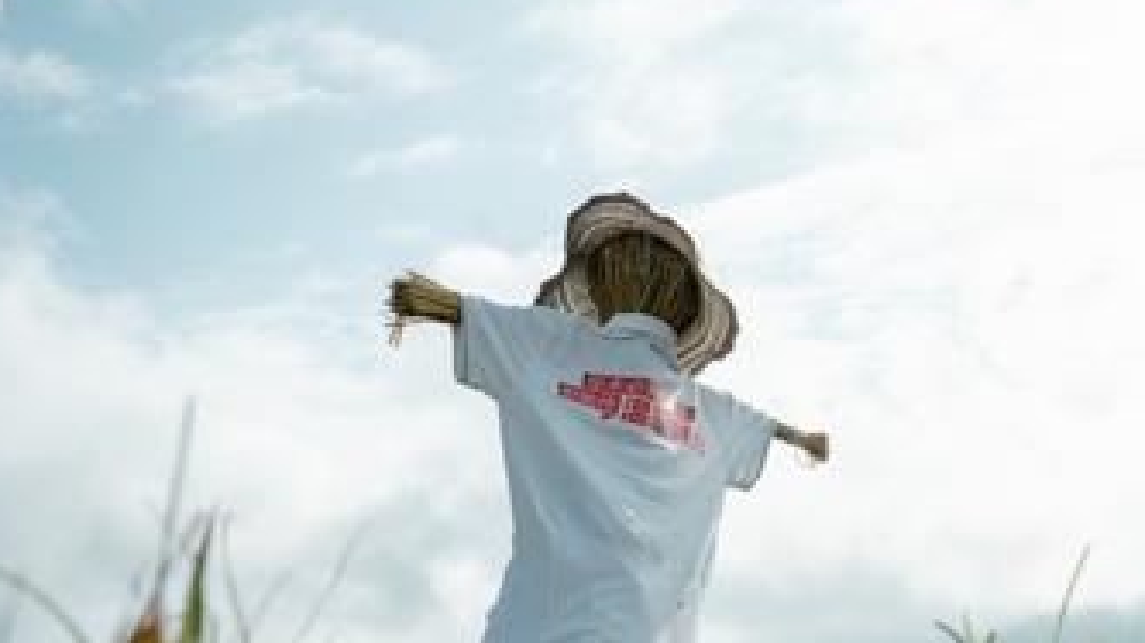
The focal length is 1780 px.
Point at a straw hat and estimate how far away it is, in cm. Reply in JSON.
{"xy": [665, 232], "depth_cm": 380.6}
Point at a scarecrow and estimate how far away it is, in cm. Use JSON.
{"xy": [593, 510], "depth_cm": 333.5}
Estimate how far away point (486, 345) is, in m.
3.385
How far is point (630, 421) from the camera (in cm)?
348.5
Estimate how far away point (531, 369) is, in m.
3.417
